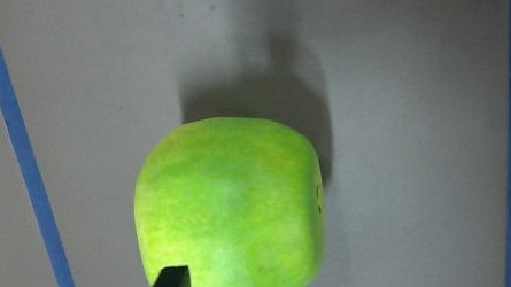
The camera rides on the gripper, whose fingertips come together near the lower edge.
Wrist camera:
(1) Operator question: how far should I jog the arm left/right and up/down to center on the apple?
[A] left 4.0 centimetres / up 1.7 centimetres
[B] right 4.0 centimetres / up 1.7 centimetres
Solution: [A] left 4.0 centimetres / up 1.7 centimetres
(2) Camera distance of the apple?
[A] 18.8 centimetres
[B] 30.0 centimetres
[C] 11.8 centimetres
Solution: [A] 18.8 centimetres
